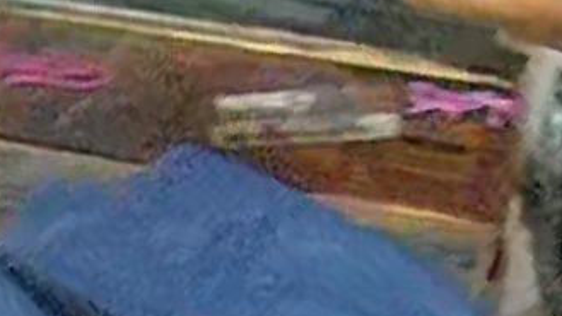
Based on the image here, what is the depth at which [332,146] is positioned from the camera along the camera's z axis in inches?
42.12

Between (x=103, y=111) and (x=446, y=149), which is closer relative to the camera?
(x=446, y=149)

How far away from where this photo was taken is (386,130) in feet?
3.395

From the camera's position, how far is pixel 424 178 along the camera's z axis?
1.044 m

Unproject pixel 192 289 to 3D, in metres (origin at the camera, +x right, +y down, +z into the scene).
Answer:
(-0.072, 0.106, 0.911)

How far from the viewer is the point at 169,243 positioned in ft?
3.152

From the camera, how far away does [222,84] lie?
3.568 ft

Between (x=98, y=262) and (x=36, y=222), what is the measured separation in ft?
0.334

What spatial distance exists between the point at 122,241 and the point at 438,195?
29.1 cm

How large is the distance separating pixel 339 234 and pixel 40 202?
0.285m

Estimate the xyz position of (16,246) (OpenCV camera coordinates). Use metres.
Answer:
(-0.239, 0.080, 1.014)

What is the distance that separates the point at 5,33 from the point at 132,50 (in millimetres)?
136

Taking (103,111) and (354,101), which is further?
(103,111)

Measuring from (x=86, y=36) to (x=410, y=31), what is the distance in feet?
1.028

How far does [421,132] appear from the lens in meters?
1.019

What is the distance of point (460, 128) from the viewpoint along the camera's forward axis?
99.9 cm

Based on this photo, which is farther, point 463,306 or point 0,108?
point 0,108

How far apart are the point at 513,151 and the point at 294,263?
216mm

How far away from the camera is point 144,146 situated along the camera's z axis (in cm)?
115.4

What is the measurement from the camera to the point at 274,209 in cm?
103.2

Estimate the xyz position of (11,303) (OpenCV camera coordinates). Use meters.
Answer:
(-0.229, 0.123, 0.951)
